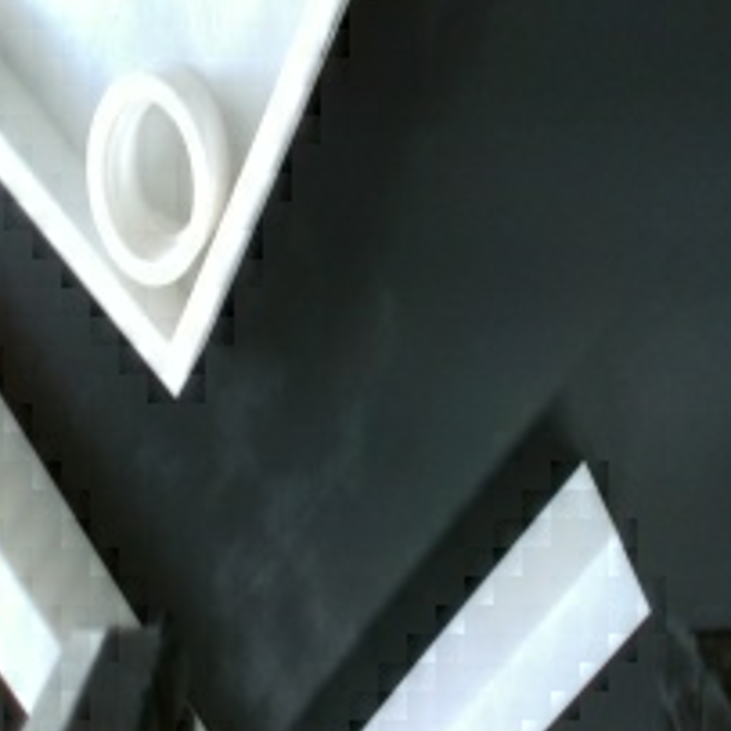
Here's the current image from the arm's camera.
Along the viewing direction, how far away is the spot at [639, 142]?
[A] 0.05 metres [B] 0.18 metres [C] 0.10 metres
[B]
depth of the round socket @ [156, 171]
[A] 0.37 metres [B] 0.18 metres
[B]
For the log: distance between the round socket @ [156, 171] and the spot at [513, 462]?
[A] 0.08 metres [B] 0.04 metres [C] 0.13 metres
[C]
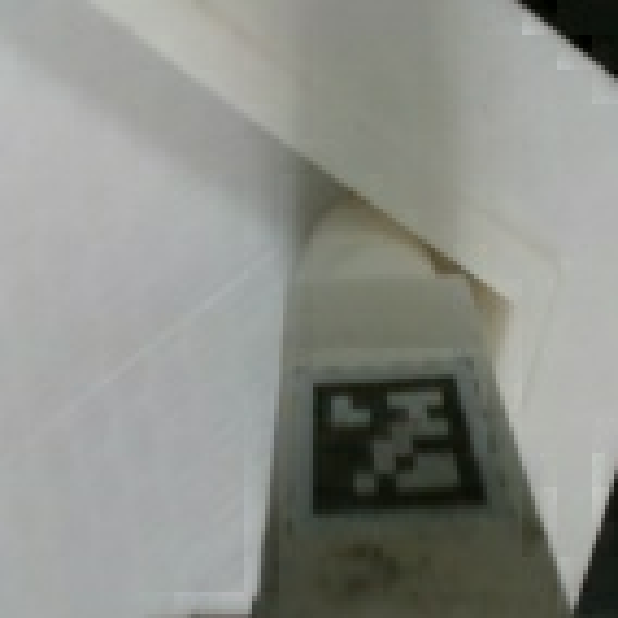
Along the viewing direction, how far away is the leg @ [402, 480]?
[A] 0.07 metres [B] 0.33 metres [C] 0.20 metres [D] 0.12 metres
[A]
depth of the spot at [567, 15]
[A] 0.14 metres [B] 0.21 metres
[A]
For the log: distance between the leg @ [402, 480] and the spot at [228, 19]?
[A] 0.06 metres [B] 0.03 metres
[A]
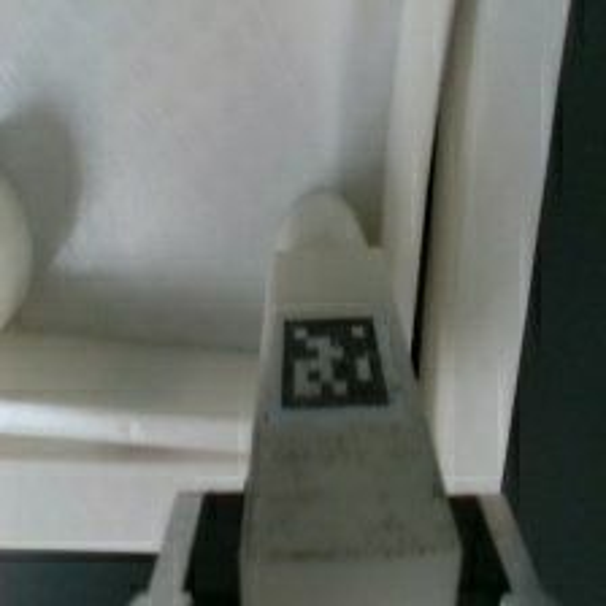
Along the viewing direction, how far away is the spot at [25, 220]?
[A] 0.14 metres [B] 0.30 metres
[A]
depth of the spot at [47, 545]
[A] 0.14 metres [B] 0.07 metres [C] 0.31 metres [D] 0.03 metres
[A]
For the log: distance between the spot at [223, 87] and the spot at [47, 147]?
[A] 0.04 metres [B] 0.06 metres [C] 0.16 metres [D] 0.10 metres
[B]
